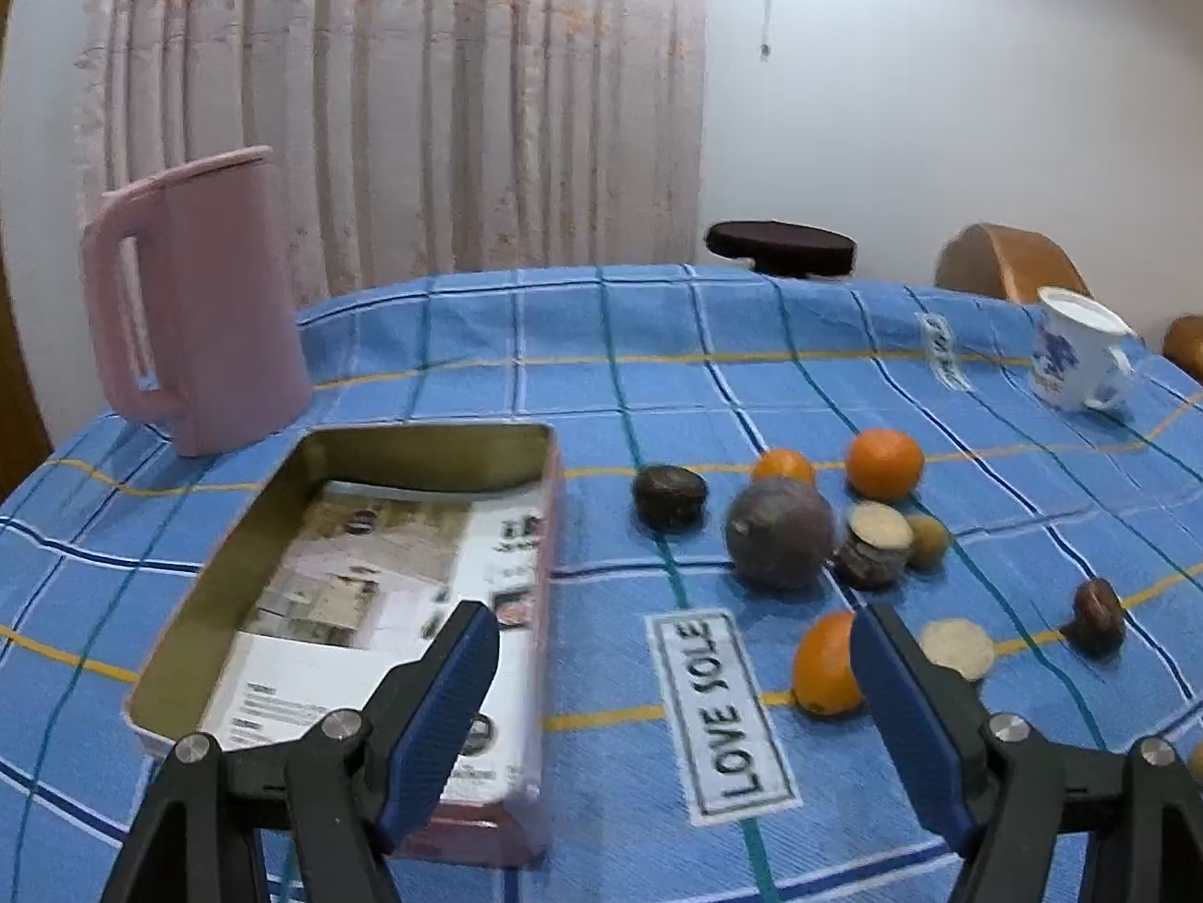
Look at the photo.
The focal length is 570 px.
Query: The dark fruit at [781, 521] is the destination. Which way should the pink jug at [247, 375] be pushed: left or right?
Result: Right.
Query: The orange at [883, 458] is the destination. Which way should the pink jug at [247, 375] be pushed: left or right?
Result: Right.
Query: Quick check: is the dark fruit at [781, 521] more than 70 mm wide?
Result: No.
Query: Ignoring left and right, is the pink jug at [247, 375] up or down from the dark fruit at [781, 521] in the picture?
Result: Up.
